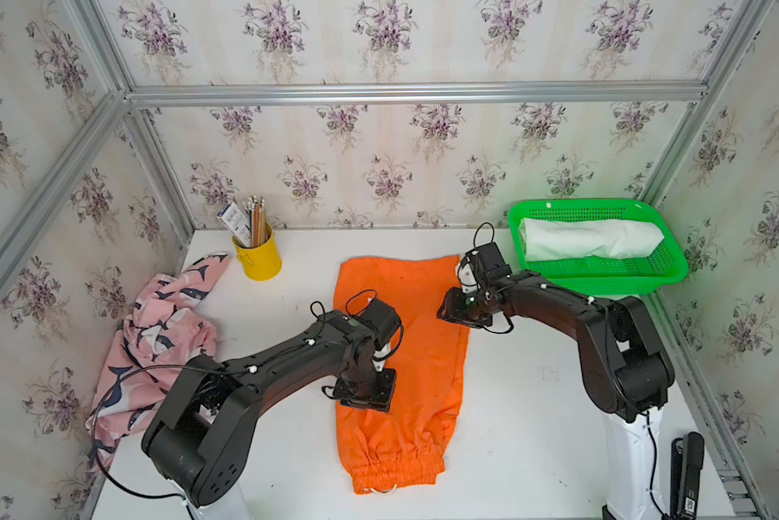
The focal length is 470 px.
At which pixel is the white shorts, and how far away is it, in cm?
(539, 239), 112.7 cm
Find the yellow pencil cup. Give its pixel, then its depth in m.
(262, 262), 1.065 m
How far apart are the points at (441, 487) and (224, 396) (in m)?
0.486
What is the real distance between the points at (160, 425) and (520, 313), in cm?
52.8
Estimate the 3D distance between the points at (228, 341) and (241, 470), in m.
0.578
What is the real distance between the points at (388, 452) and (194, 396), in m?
0.453
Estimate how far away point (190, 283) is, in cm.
102.1
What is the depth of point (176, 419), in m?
0.473
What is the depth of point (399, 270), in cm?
114.9
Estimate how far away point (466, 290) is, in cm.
94.2
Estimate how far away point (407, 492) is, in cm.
81.2
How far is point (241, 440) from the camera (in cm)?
45.8
